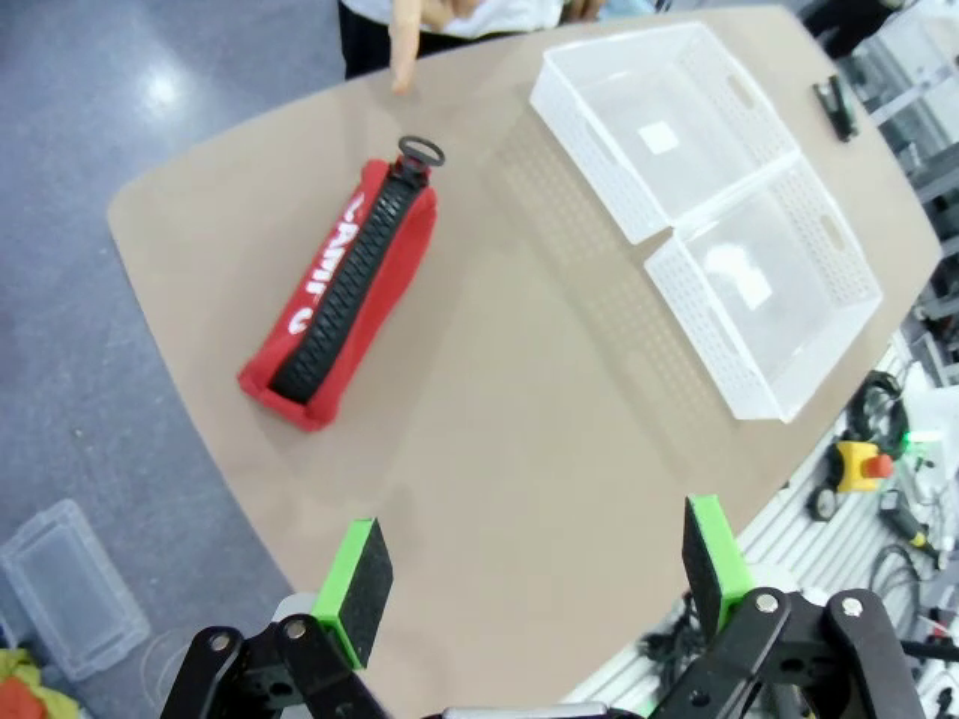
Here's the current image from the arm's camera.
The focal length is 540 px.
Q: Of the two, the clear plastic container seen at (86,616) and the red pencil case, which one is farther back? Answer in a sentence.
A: It's the clear plastic container.
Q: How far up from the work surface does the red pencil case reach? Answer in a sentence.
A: I'd say 10.8 cm.
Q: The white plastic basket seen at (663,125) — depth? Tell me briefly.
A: Close to 58.9 cm.
